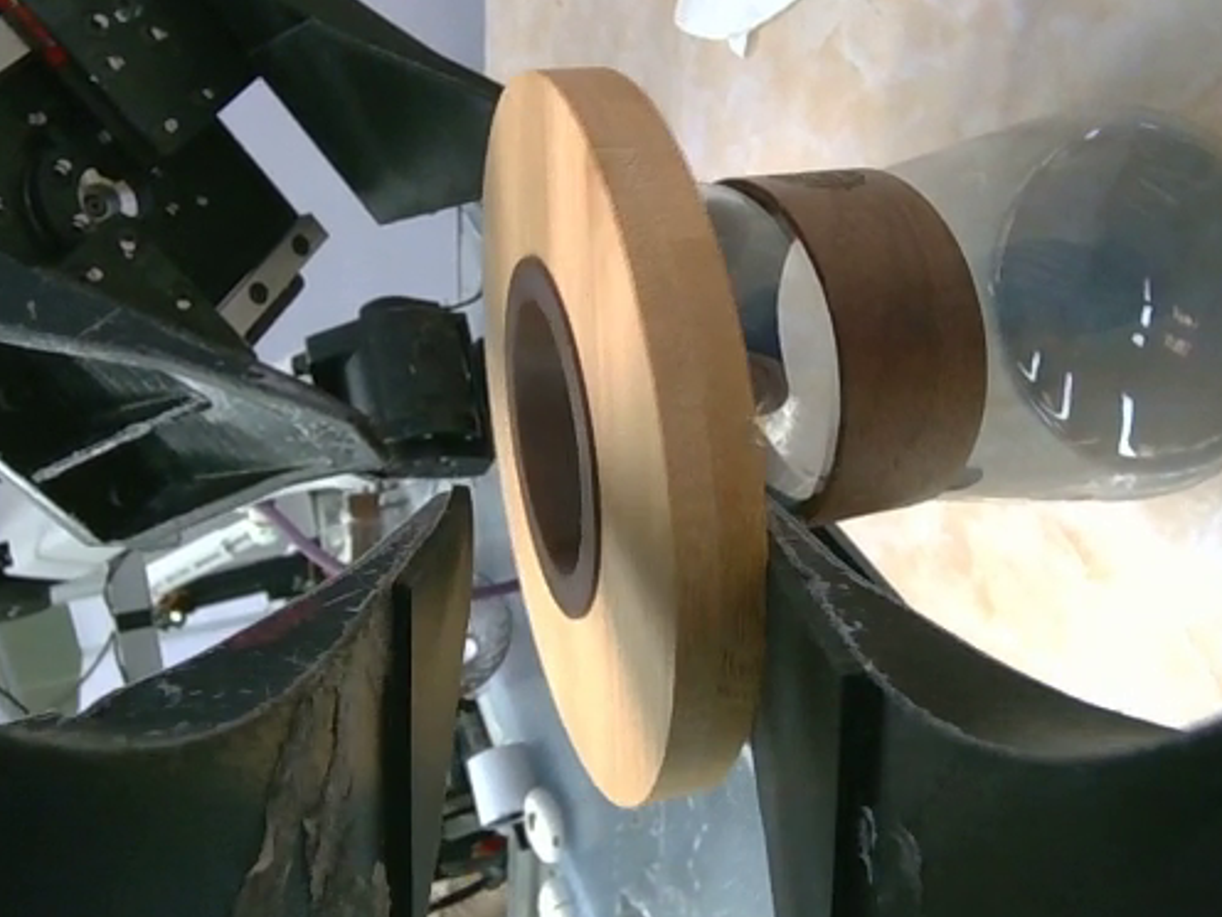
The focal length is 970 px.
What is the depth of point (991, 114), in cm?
25.6
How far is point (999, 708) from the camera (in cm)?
7.0
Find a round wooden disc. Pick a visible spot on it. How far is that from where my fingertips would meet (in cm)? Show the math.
Where the fingertips would meet: at (603, 511), depth: about 14.9 cm
Round wooden disc: at (631, 459), depth: about 12.0 cm
Ahead = object depth - fingertip depth = 12.0 - 14.9 = -2.9 cm
Right of the fingertips: about 0.4 cm
Down from the fingertips: about -1.0 cm
Straight-line distance = sqrt(ahead^2 + right^2 + down^2) = sqrt((-2.9)^2 + 0.4^2 + (-1.0)^2) = 3.1 cm
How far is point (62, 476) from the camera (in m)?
0.199
